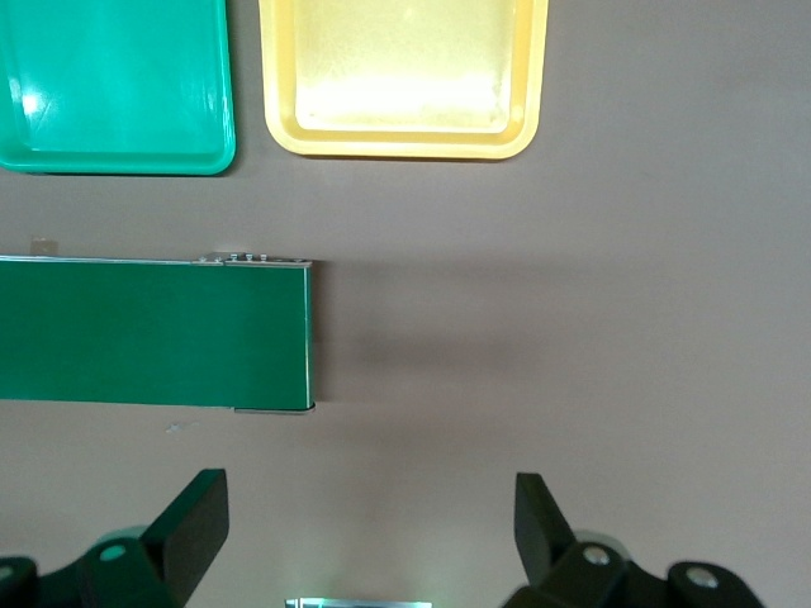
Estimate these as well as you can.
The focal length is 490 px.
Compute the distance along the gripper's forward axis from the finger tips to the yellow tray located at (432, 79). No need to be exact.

approx. 14 inches

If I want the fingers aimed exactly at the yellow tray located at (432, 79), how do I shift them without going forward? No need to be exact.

right: 2 inches, then up: 10 inches

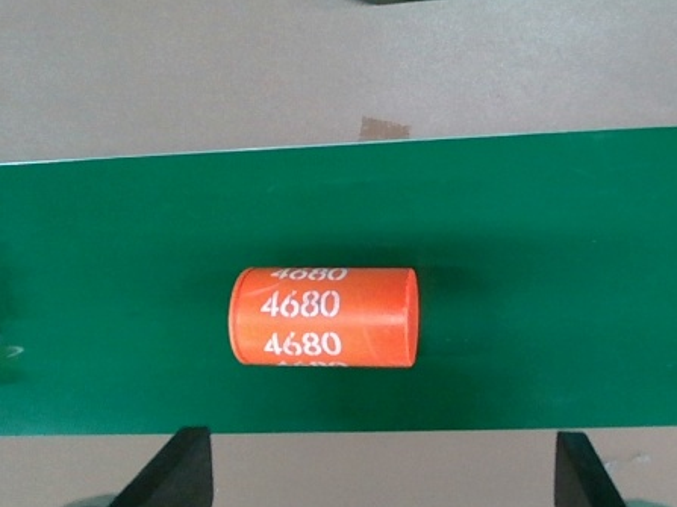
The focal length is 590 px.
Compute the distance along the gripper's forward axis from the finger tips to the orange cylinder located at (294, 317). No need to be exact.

approx. 3 inches

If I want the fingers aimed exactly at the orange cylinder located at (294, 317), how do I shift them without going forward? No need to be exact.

left: 2 inches, then up: 1 inch

